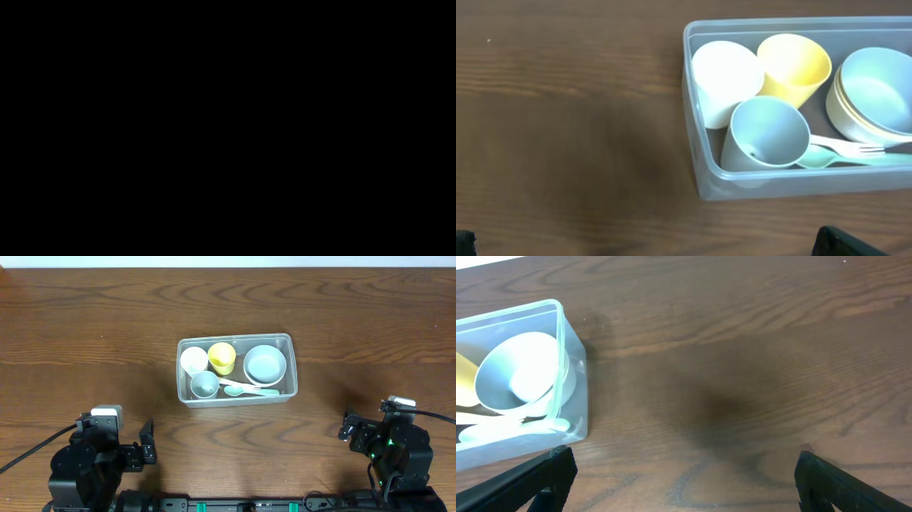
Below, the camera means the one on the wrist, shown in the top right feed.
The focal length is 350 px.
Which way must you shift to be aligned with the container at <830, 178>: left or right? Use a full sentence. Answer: To grasp the container at <830, 178>, the jaws have to slide right.
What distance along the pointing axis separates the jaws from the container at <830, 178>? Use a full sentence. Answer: In the pointing direction, the distance still to close between the jaws and the container at <830, 178> is 19 cm.
